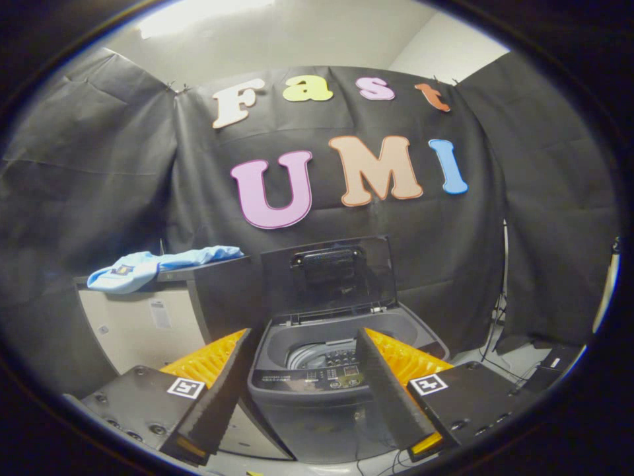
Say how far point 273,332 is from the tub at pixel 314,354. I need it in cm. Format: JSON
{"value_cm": 12}
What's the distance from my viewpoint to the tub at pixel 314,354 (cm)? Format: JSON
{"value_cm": 46}
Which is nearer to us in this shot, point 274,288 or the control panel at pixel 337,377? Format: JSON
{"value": "control panel at pixel 337,377"}
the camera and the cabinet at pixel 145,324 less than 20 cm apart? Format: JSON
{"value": false}
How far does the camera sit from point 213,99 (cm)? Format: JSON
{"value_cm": 73}
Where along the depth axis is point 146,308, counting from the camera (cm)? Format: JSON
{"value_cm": 24}
